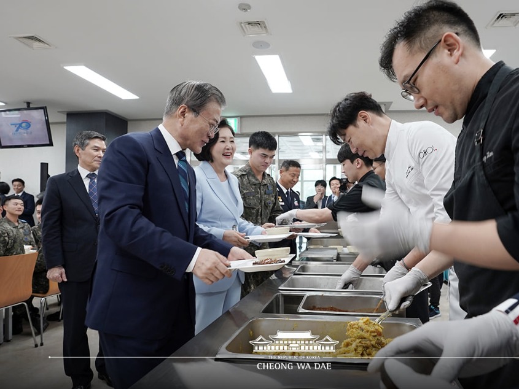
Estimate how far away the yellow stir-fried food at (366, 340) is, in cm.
93.2
